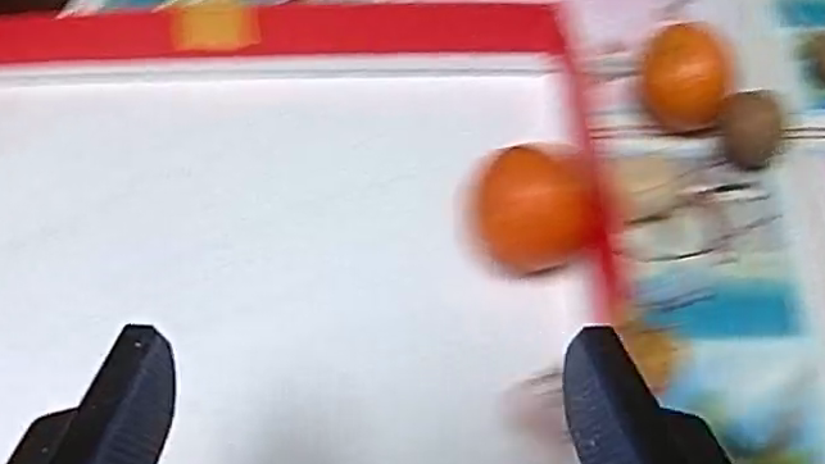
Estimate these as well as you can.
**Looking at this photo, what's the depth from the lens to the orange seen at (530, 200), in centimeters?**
19.4 centimeters

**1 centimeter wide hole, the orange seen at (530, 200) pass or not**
No

